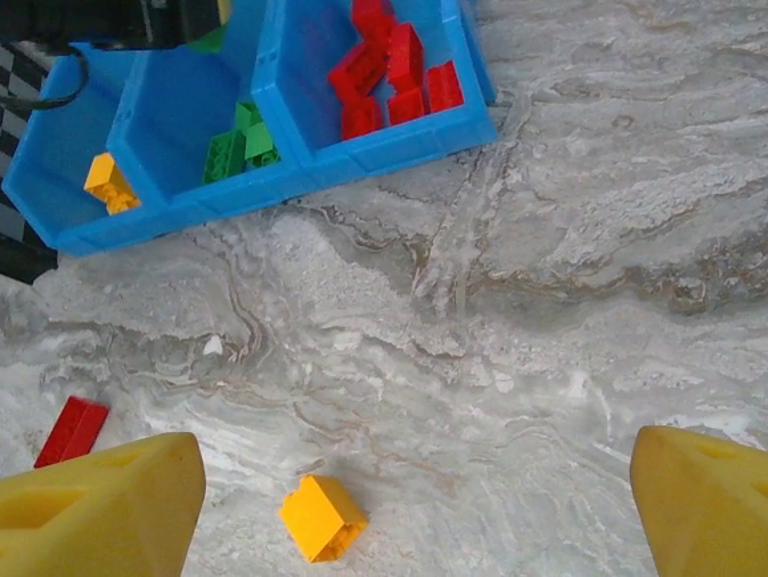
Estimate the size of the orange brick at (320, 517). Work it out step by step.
Actual size ≈ 5.1 cm
Endpoints: (297, 488), (346, 549)
Size in pixels = √((346 − 297)² + (549 − 488)²) = 78 px
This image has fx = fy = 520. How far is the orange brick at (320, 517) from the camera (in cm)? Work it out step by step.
Distance = focal length × actual size / size in pixels = 520 × 5.1 / 78 = 34.0 cm
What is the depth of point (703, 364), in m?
0.29
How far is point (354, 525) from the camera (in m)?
0.33
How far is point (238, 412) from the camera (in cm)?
40.6
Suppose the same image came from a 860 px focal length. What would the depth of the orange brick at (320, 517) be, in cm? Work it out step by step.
Distance = focal length × actual size / size in pixels = 860 × 5.1 / 78 = 56.2 cm
